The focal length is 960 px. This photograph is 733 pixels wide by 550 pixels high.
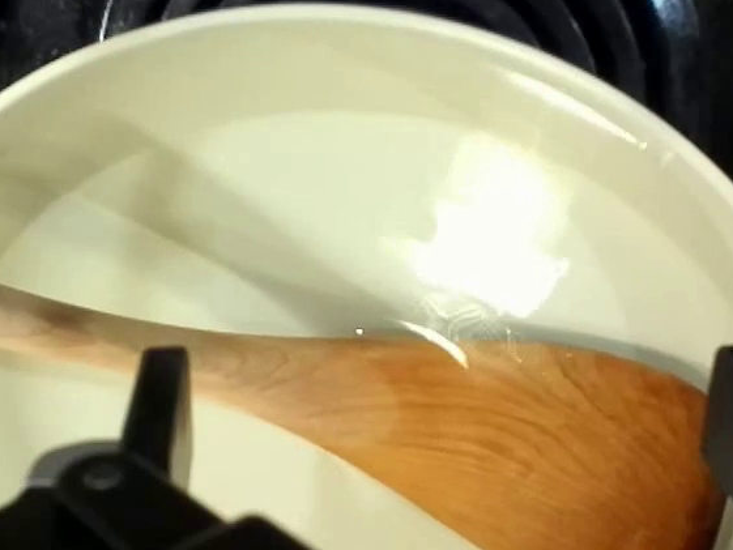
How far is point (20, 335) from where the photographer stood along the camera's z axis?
24.1 centimetres

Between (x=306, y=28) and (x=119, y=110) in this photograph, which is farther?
(x=119, y=110)

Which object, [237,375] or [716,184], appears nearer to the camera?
[716,184]

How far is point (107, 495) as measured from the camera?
0.110m

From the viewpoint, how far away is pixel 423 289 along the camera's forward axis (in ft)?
0.985

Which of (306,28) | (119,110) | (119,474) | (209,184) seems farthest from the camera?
(209,184)

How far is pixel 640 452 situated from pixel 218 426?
0.444 feet

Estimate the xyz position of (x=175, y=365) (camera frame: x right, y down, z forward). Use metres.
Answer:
(-0.030, 0.014, 0.147)

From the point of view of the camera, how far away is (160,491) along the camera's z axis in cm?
11.1

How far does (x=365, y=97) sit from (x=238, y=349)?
0.083 meters

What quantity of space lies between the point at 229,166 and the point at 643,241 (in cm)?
12.2

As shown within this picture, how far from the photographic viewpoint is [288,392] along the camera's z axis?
0.288 m

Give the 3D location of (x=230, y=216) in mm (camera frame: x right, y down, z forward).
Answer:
(-42, -18, 294)

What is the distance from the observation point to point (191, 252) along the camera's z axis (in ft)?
0.985

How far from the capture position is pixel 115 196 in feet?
0.961

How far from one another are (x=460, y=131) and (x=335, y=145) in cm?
3.6

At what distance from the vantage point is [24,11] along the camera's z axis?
0.953ft

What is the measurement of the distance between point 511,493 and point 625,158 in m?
0.109

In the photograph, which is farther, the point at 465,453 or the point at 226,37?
the point at 465,453

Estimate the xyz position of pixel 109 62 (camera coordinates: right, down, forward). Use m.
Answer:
(-0.064, -0.053, 0.232)

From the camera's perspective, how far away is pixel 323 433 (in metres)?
0.295

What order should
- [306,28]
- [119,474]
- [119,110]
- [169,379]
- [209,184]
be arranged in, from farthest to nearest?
[209,184]
[119,110]
[306,28]
[169,379]
[119,474]

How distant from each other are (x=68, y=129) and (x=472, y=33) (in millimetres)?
116
